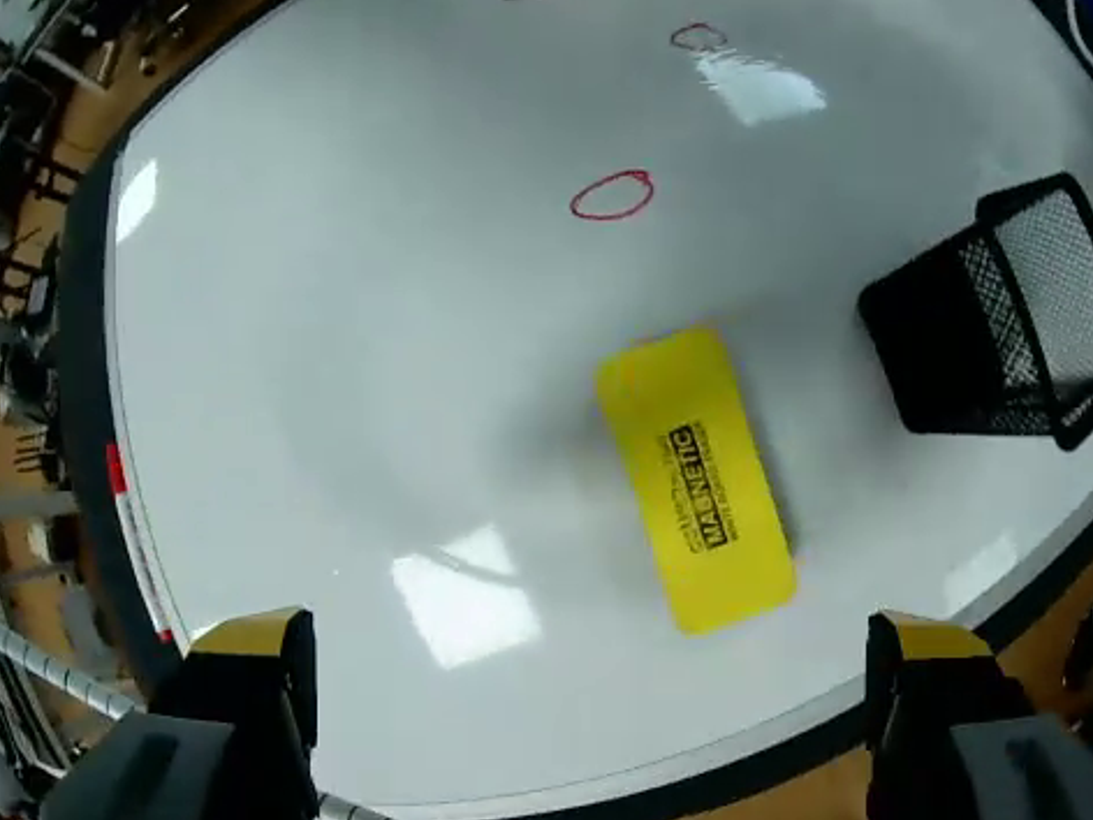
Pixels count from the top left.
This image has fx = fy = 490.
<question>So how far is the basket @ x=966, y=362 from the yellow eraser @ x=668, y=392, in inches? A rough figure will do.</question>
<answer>Approximately 5 inches.</answer>
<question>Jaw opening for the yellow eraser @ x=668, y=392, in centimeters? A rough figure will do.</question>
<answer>Roughly 5 centimeters.</answer>
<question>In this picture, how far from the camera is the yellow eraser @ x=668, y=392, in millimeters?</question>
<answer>It's 175 millimeters away.</answer>
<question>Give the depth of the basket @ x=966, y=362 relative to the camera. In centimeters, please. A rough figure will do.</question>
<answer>It's about 14 centimeters away.</answer>
